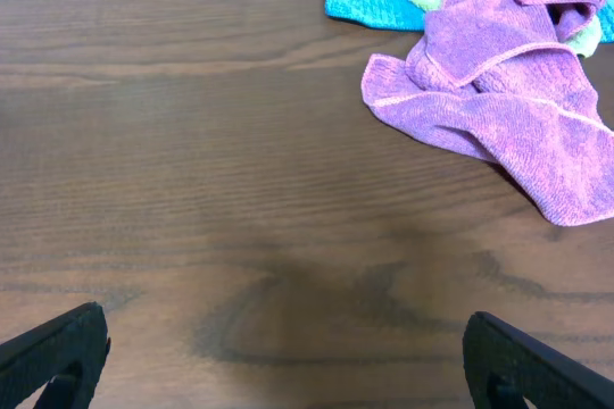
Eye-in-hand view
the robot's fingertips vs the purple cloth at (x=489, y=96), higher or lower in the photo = Lower.
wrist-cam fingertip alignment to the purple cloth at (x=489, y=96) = Right 5 inches, up 1 inch.
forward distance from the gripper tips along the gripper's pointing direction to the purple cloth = 7 inches.
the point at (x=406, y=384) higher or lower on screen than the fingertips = Lower.
